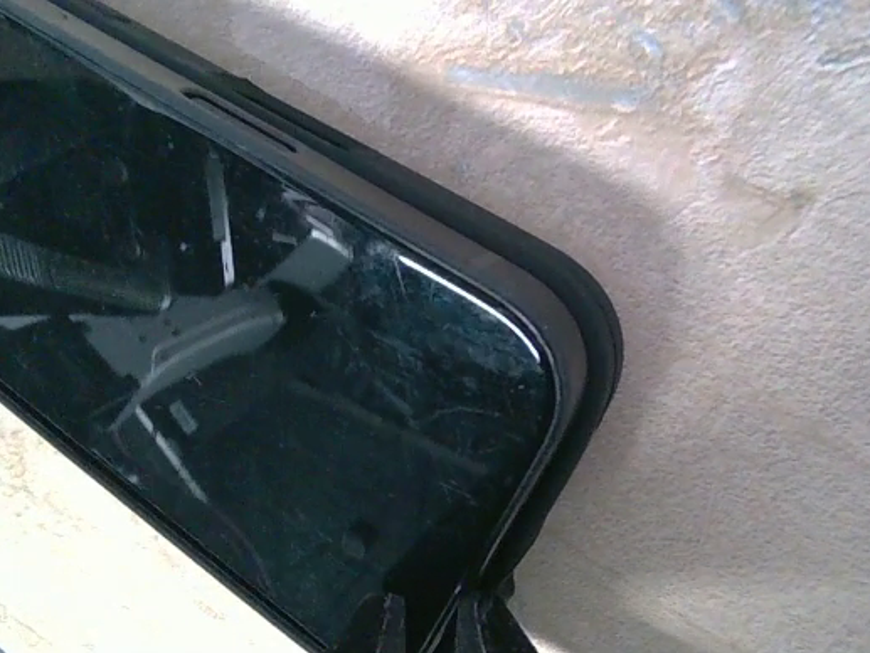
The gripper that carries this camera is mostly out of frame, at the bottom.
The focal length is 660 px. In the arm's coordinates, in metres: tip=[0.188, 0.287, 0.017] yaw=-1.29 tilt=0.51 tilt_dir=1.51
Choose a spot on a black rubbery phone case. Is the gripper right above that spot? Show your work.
Black rubbery phone case: at (552, 268)
Going straight down, the gripper lands at: (432, 629)
Gap right in the picture ≈ 0.013 m
Gap up in the picture ≈ 0.052 m
Picture right, in the arm's axes = (cos(yaw), sin(yaw)) = (cos(-1.29), sin(-1.29)) = (0.277, -0.961)
Picture up, in the arm's axes = (-sin(yaw), cos(yaw)) = (0.961, 0.277)
Move = gap right × picture right + gap up × picture up = 0.013 × (0.277, -0.961) + 0.052 × (0.961, 0.277) = (0.054, 0.002) m
Target = tip + move = (0.188, 0.287) + (0.054, 0.002) = (0.242, 0.289) m
Length of the move = √(0.054² + 0.002²) = 0.054 m
Lined up (within 0.02 m)? 0.054 ≥ 0.02, so no
